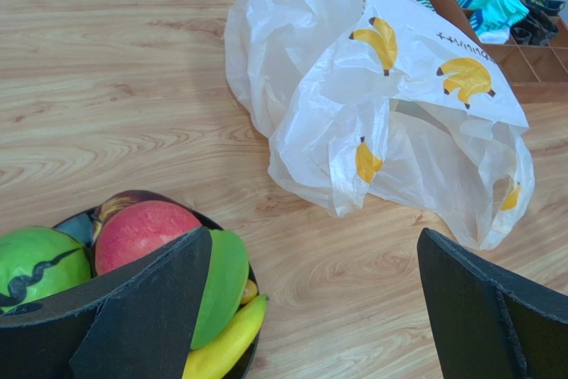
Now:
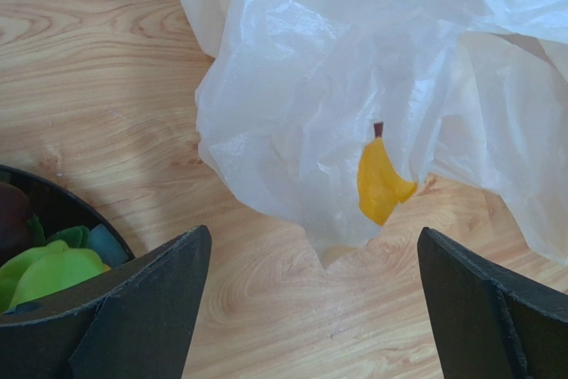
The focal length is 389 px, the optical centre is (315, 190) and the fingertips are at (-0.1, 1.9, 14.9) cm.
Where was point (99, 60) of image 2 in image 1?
[213, 154]
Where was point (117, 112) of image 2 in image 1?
[224, 180]
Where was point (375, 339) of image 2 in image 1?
[398, 321]
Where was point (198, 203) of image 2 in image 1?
[273, 231]
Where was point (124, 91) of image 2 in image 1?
[227, 169]
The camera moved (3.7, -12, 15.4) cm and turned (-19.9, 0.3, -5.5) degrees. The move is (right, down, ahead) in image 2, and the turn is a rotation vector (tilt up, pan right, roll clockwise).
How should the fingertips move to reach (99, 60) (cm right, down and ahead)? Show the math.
In image 1: (213, 154)
Lens distortion: small
With the camera's turn undone = (213, 154) rotated by (19.9, -0.3, 5.5) degrees = (211, -4)
Disparity in x = 211 − 99 = 112 px
Pixels from centre = 211 − 315 = -104 px
Depth = (focal length × move right − pixels from centre × move ahead) / disparity = (389 × 3.7 − (-104) × 15.4) / 112 = (1439.3 − (-1601.6)) / 112 = 3040.9 / 112 = 27.2 cm
Right of the camera ≈ -15.3 cm
Down from the camera ≈ -9.2 cm
Offset = (right, down, depth) − fingertips = (-15.3, -9.2, 27.2) − (-0.1, 1.9, 14.9) = (-15.2, -11.1, 12.3) cm
If I closed now, would that point be between the fingertips? no
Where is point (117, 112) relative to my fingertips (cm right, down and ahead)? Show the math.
In image 1: (224, 180)
Lens distortion: small
With the camera's turn undone = (224, 180) rotated by (19.9, -0.3, 5.5) degrees = (223, 28)
Disparity in x = 223 − 117 = 106 px
Pixels from centre = 223 − 315 = -92 px
Depth = (focal length × move right − pixels from centre × move ahead) / disparity = (389 × 3.7 − (-92) × 15.4) / 106 = (1439.3 − (-1416.8)) / 106 = 2856.1 / 106 = 26.9 cm
Right of the camera ≈ -13.8 cm
Down from the camera ≈ -5.5 cm
Offset = (right, down, depth) − fingertips = (-13.8, -5.5, 26.9) − (-0.1, 1.9, 14.9) = (-13.7, -7.4, 12.0) cm
If I closed now, would that point be between the fingertips? no
